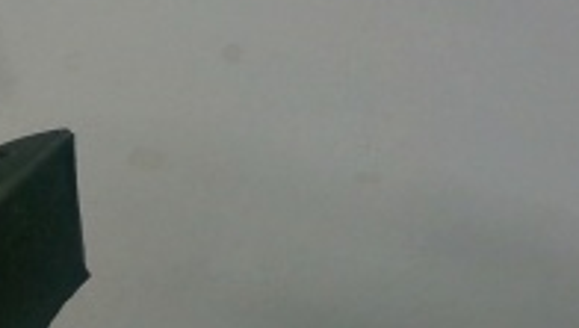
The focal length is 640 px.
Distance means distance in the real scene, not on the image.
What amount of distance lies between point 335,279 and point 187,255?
3.6cm

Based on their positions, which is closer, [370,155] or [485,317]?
[485,317]

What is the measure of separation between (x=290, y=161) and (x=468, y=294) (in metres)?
0.06

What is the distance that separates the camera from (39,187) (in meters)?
0.08

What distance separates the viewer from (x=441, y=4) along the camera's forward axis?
0.20m

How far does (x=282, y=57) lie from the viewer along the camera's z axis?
0.635ft

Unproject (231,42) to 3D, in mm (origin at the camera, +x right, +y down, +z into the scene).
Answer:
(-18, -38, 199)

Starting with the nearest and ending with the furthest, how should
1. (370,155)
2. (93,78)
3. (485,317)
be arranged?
1. (485,317)
2. (370,155)
3. (93,78)

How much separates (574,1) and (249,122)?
0.11 meters

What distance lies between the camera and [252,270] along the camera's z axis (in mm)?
155

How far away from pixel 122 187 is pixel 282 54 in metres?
0.06

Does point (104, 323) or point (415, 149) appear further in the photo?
point (415, 149)

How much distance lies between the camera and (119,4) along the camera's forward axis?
0.21m

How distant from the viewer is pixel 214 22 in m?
0.20

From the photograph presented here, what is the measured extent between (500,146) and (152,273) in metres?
0.10

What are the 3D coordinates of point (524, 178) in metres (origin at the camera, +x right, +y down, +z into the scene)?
(0.060, 0.004, 0.165)

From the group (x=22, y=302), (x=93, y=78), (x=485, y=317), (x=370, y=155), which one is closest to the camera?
(x=22, y=302)

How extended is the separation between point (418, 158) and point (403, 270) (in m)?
0.03

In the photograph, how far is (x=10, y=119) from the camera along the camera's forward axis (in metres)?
0.18

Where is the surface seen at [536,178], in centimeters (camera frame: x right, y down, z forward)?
(6.3, 0.4, 16.5)

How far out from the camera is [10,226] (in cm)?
7.6

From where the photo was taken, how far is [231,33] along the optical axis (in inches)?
7.91

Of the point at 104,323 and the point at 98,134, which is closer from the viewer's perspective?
the point at 104,323
